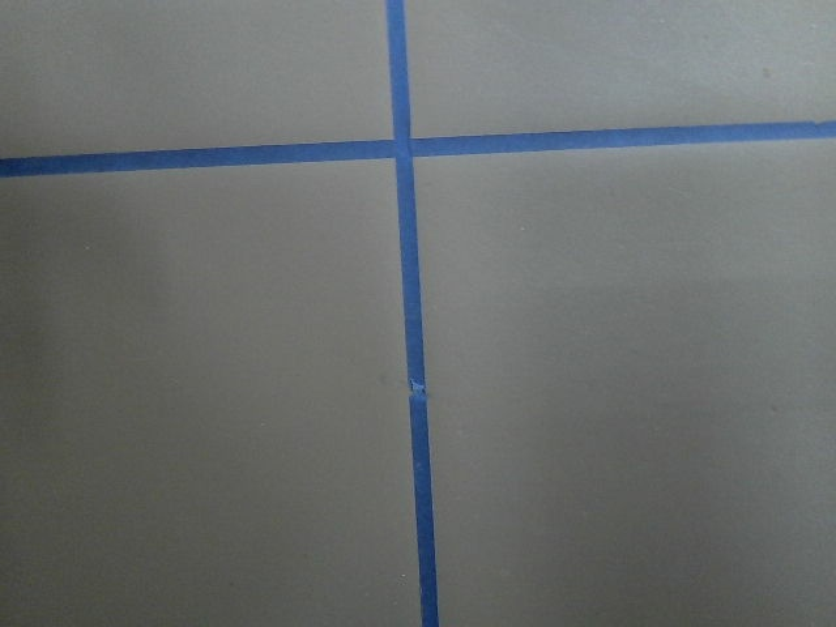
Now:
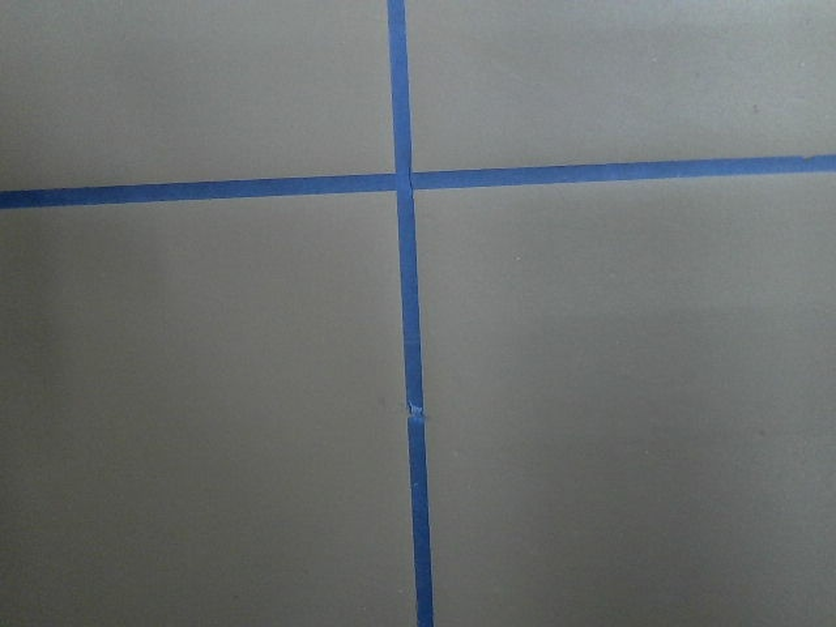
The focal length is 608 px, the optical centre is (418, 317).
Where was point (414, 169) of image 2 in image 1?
[413, 135]
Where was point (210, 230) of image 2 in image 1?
[200, 200]
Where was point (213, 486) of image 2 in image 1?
[206, 470]
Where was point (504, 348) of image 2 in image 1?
[509, 322]
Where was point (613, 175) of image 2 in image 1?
[620, 141]
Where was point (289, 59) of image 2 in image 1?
[281, 19]
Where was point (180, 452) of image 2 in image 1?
[171, 435]
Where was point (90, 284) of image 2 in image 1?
[73, 258]
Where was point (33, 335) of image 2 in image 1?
[12, 312]
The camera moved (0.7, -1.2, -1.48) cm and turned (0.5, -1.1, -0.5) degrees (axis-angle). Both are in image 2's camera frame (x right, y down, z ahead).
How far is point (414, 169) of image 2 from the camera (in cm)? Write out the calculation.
In image 1: (413, 135)
Lens distortion: small
Without the rotation = (413, 135) rotated by (-0.5, 1.1, 0.5) degrees = (426, 141)
Shift in y = 141 - 169 = -28 px
Pixels from centre = 141 - 317 = -176 px
Depth = (focal length · move down - pixels from centre · move ahead) / shift = (608 · (-1.2) - (-176) · (-1.48)) / (-28) = (-729.6 - 260.48) / (-28) = -990.08 / (-28) = 35.4 cm
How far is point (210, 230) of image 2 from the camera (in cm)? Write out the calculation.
In image 1: (200, 200)
Lens distortion: small
Without the rotation = (200, 200) rotated by (-0.5, 1.1, 0.5) degrees = (214, 204)
Shift in y = 204 - 230 = -26 px
Pixels from centre = 204 - 317 = -113 px
Depth = (focal length · move down - pixels from centre · move ahead) / shift = (608 · (-1.2) - (-113) · (-1.48)) / (-26) = (-729.6 - 167.24) / (-26) = -896.84 / (-26) = 34.5 cm
